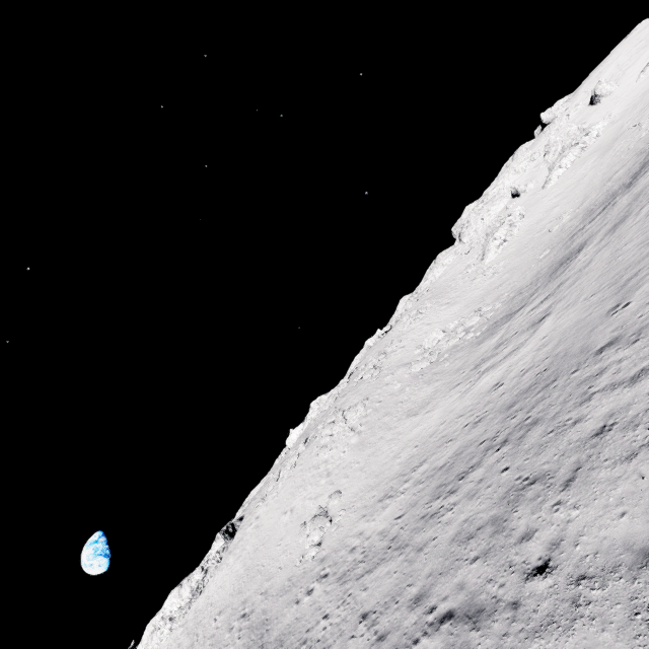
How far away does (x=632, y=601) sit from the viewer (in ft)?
18.0

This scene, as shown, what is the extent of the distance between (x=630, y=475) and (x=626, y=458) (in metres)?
0.55

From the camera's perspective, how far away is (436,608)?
361 inches

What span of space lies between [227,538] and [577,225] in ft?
164

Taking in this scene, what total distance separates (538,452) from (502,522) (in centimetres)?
263

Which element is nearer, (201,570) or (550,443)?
(550,443)

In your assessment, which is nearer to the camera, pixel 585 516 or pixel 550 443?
pixel 585 516

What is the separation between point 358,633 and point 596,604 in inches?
353

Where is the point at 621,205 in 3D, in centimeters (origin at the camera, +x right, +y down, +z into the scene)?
(2251, -904, 2462)

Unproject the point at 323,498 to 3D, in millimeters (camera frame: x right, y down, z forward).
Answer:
(-41, 14077, 26266)

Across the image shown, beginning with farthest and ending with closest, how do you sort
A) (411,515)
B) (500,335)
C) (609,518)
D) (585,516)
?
(500,335) → (411,515) → (585,516) → (609,518)

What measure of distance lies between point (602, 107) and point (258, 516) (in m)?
75.0

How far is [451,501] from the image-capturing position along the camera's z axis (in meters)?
13.0

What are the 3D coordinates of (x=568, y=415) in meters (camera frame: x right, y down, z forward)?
(8.13, 3.03, 10.82)

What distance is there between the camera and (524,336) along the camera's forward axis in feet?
66.2

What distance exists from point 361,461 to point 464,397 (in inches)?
403

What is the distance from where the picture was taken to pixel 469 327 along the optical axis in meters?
32.1

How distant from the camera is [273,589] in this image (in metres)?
21.4

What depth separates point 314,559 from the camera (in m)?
20.3

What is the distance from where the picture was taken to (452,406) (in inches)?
845

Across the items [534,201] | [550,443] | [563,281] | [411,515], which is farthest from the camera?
[534,201]

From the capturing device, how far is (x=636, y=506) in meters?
6.68

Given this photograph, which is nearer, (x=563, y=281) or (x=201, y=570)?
(x=563, y=281)
